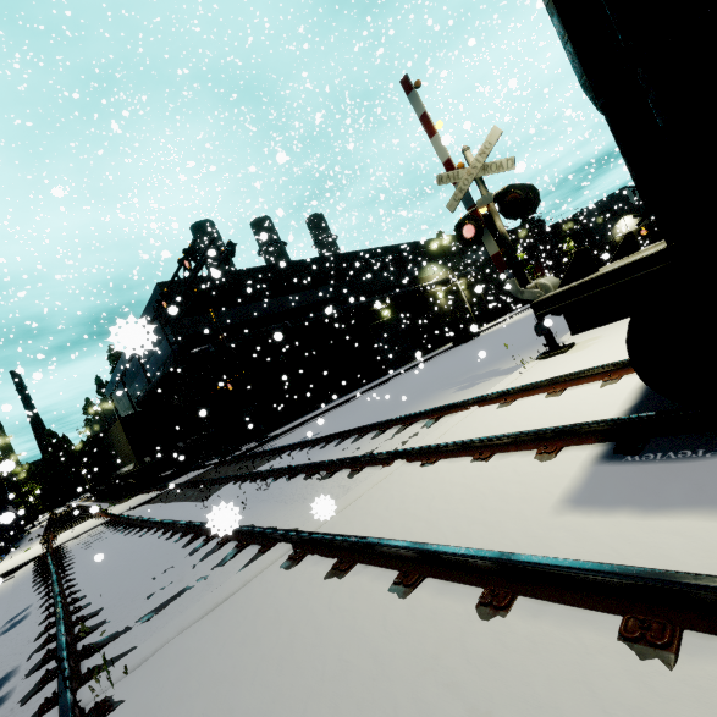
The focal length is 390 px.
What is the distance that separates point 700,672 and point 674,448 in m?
1.93

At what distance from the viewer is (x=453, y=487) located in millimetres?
3989

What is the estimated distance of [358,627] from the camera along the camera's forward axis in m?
2.52

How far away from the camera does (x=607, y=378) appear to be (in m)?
5.14

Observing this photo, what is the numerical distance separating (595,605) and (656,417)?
1945 mm

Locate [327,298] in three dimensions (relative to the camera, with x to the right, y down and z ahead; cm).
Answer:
(-236, -472, 3092)

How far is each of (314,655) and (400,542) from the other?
0.90m

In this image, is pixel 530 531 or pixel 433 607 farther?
pixel 530 531

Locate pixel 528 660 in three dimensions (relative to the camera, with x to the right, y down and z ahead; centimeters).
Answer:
(78, 138, 177)

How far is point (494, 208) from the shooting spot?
881 centimetres

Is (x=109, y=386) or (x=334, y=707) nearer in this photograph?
(x=334, y=707)

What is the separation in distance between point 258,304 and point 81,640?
24.1 metres

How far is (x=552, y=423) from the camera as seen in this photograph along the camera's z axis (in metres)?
4.52

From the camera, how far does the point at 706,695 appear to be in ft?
4.34

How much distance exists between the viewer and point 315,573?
3502 millimetres

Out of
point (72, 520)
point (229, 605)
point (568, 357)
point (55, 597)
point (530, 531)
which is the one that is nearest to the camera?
point (530, 531)

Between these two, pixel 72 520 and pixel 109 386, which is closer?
pixel 72 520

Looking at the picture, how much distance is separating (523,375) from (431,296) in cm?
3230

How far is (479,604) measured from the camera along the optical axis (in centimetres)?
222

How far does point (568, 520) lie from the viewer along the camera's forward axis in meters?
2.60

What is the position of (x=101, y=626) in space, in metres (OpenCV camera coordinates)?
(-3.04, 3.18, 4.74)

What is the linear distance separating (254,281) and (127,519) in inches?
711

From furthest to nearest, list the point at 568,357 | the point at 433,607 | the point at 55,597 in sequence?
1. the point at 568,357
2. the point at 55,597
3. the point at 433,607
